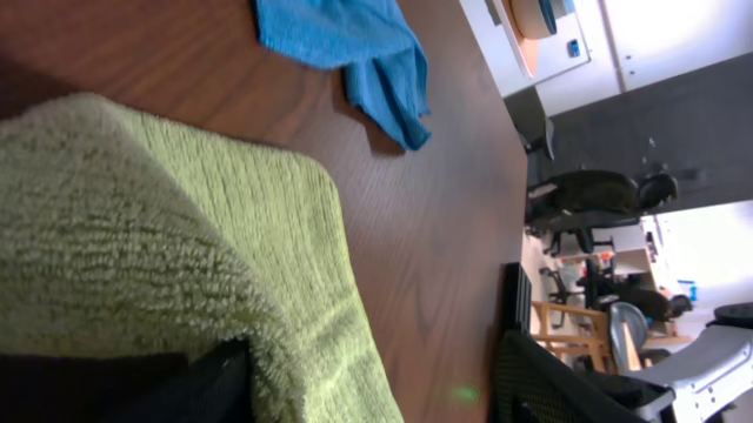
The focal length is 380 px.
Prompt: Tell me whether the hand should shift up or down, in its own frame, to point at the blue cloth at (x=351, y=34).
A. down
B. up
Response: B. up

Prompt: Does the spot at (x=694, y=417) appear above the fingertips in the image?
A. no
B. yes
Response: A. no

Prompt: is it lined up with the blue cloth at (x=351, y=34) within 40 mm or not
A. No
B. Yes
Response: A. No

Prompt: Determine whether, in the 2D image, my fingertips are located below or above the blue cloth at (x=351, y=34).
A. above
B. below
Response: B. below

